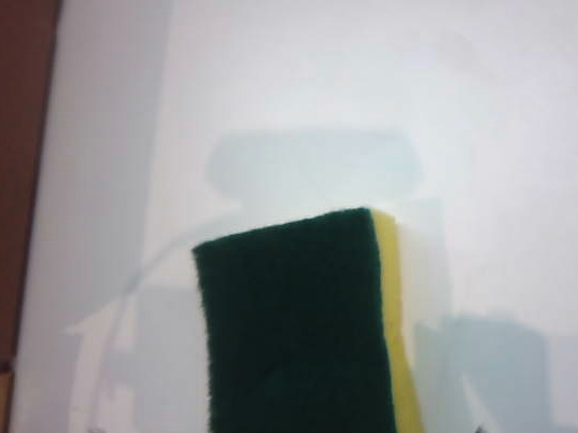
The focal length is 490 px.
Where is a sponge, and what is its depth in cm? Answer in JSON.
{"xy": [315, 427], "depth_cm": 15.7}
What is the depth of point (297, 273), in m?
0.16
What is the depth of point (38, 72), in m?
0.26
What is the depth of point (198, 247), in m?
0.18
